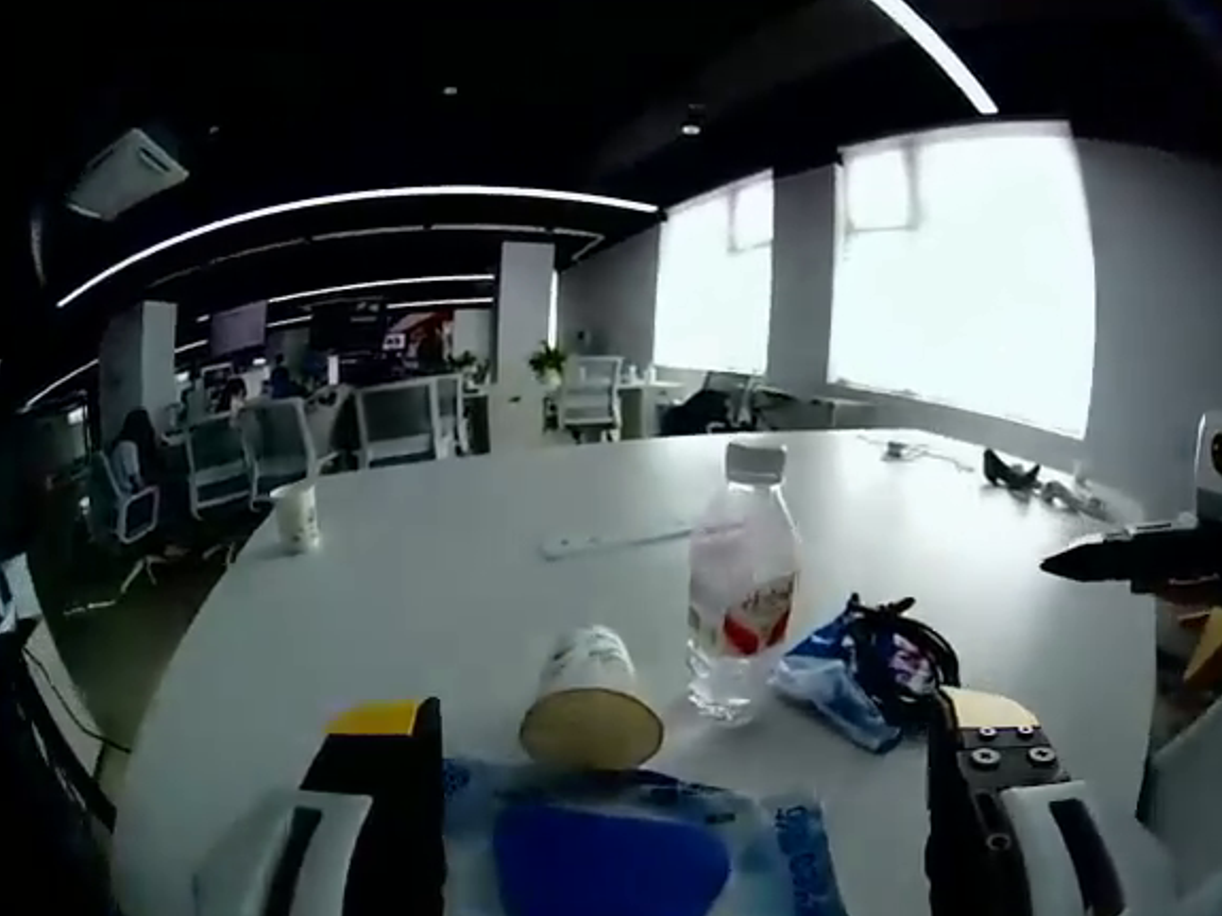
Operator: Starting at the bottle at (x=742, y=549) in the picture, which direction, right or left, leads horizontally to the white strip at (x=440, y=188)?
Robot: left
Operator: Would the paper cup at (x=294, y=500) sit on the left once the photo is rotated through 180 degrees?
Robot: no
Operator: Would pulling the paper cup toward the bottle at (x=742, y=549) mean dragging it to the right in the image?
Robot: yes
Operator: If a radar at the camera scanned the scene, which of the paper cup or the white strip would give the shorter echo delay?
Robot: the paper cup
